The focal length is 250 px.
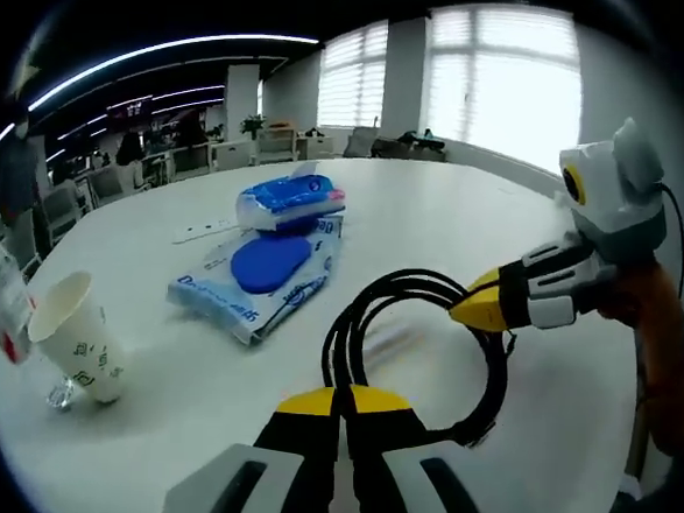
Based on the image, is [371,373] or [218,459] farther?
[371,373]

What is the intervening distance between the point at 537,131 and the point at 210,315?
234.8cm

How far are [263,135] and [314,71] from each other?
9.150 feet

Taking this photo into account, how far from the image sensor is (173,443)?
9.4 cm

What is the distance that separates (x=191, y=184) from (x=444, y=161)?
2.297 metres

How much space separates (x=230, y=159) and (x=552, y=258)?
311.8 centimetres

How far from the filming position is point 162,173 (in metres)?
2.242

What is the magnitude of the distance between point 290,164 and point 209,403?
0.924 metres

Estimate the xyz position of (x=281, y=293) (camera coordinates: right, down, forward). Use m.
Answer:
(-0.055, 0.033, 0.217)

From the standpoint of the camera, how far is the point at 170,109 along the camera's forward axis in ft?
13.096

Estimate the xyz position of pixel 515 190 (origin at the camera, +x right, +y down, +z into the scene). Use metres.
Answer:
(0.895, -0.360, 1.020)

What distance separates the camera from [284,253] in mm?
276

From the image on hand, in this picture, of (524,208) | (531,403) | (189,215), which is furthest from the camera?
(524,208)

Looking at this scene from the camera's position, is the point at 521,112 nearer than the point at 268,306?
No

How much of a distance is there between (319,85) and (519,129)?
12.686ft

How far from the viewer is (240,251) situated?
10.53 inches

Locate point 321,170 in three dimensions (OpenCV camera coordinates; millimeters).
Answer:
(-73, -296, 816)

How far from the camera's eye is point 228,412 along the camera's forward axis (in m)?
0.125

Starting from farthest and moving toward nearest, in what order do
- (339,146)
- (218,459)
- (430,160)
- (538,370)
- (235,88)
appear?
(235,88)
(339,146)
(430,160)
(538,370)
(218,459)

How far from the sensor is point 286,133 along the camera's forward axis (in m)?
2.659

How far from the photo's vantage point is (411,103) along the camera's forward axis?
2446 mm

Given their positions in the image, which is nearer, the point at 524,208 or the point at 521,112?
the point at 524,208

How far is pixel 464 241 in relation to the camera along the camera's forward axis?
36.8 centimetres
